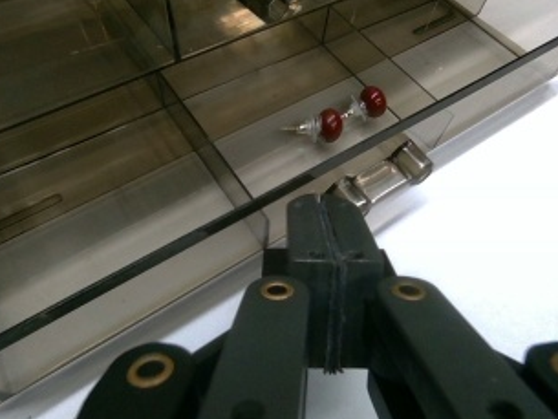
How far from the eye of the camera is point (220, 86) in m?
0.155

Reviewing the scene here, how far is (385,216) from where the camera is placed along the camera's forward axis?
0.437ft

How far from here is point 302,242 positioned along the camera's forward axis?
0.258ft

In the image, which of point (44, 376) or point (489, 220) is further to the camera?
point (489, 220)

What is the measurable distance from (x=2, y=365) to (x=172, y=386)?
46 mm

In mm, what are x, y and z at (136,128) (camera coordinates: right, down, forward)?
(-51, -29, 140)

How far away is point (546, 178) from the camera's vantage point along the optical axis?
0.483 feet

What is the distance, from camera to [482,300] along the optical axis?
0.397 ft

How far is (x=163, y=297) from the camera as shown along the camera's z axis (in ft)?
0.311

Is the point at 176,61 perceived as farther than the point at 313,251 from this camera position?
Yes

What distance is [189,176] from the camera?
132 millimetres

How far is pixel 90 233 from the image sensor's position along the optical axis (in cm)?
12.0

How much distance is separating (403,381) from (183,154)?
0.333ft

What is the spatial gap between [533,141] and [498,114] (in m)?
0.017

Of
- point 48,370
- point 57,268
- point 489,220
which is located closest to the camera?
point 48,370

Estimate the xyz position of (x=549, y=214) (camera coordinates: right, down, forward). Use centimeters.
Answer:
(9.5, 0.2, 13.9)

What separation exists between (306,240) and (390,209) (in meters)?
0.065

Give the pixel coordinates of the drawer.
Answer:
(116, 260)
